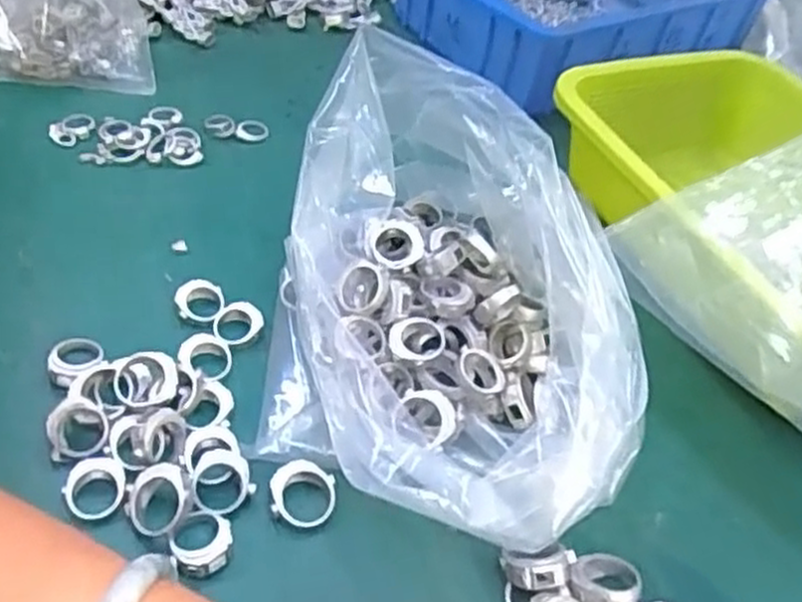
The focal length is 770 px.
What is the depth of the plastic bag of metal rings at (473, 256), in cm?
36.9
